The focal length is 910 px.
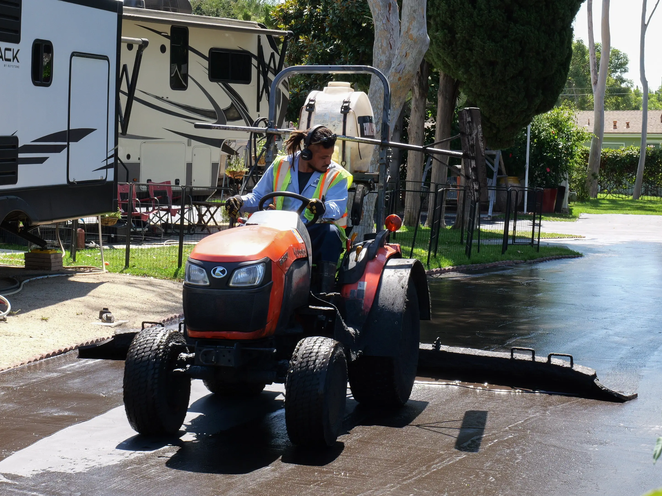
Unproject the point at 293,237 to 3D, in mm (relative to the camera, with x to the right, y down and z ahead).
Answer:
(-236, -67, 5639)

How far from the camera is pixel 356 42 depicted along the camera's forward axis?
22.9m

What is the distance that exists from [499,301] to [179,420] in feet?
23.4

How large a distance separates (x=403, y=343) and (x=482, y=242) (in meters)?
13.7

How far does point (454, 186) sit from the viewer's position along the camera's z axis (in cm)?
1715

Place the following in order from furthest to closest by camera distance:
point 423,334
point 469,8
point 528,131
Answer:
point 528,131 > point 469,8 > point 423,334

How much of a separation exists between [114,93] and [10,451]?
7606 mm

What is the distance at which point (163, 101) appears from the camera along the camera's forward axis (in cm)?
1906

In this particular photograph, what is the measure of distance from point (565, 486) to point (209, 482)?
6.23 feet

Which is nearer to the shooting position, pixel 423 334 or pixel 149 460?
pixel 149 460

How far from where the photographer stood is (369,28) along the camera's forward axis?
2271cm

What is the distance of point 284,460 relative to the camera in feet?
17.1

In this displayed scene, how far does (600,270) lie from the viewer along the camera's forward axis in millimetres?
15949

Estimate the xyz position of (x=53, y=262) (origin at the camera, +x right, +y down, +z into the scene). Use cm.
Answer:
(-369, 19, 1208)

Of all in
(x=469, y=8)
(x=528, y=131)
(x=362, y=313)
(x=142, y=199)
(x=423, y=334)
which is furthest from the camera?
(x=528, y=131)

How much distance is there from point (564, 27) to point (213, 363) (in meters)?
19.3

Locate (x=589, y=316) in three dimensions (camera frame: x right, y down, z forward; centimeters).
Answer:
(309, 83, 1082)

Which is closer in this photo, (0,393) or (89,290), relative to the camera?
(0,393)

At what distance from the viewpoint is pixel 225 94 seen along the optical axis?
20.1 m

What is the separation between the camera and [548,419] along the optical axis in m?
6.19

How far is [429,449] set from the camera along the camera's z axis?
17.9 ft

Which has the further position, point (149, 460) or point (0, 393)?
point (0, 393)

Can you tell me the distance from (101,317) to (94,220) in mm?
8063
